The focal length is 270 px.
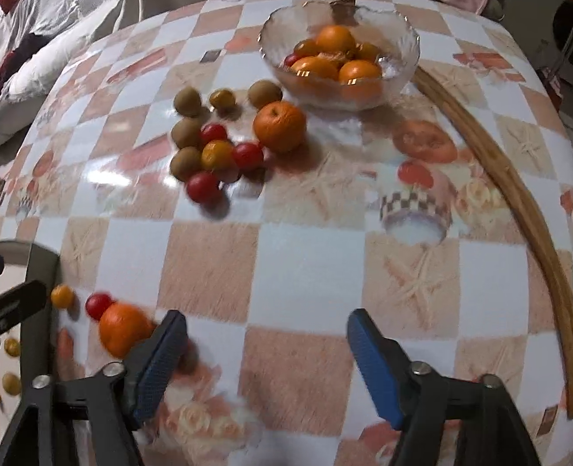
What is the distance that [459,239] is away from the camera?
0.495ft

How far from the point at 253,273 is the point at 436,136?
6.58 inches

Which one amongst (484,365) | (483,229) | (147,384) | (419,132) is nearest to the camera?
(147,384)

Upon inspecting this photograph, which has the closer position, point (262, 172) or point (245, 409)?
point (245, 409)

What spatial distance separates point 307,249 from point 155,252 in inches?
4.15

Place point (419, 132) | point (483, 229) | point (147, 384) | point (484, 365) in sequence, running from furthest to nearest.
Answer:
point (419, 132) → point (483, 229) → point (484, 365) → point (147, 384)

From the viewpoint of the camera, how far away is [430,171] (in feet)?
0.550

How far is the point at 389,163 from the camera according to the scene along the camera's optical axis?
173mm

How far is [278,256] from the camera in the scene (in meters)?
0.164

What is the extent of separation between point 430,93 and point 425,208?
0.107m

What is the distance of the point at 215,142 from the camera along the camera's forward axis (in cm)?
17.6

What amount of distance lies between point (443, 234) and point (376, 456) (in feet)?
0.475

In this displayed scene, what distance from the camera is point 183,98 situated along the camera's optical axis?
193mm

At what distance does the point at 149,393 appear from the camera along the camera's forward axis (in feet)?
0.219

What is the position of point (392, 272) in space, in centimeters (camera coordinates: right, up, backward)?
(6.3, -2.3, -15.2)

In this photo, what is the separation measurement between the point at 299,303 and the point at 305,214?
55mm

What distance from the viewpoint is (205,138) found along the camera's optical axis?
18.4cm

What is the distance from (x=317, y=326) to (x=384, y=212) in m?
0.081

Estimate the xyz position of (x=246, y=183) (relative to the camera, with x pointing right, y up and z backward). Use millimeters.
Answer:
(-27, 34, -182)

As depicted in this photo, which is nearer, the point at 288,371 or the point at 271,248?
the point at 288,371

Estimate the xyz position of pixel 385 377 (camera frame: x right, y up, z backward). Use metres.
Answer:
(0.033, -0.046, -0.075)

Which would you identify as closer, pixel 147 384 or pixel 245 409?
pixel 147 384

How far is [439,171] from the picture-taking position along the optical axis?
16.7 cm
